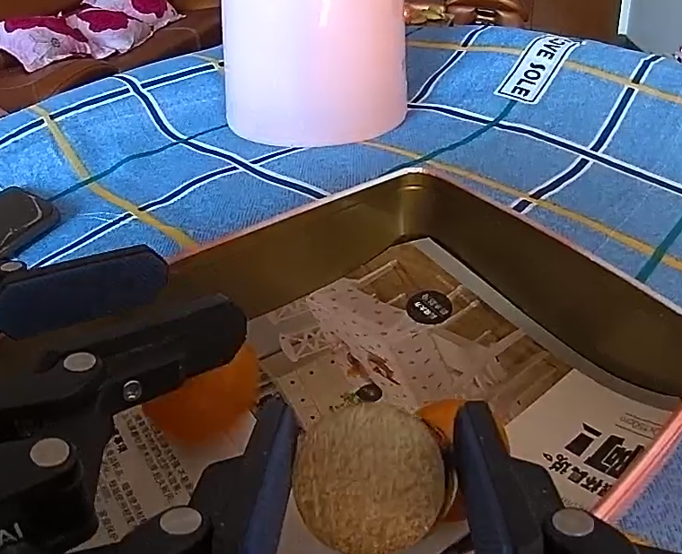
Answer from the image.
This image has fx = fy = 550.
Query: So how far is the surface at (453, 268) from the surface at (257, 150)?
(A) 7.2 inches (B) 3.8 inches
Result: A
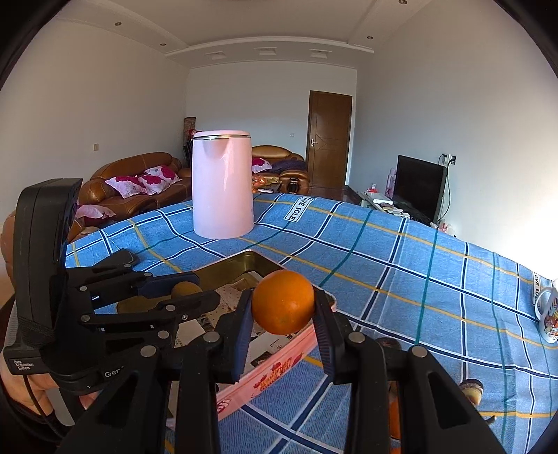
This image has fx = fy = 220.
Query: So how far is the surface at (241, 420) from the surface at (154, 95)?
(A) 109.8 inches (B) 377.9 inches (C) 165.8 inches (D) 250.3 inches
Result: C
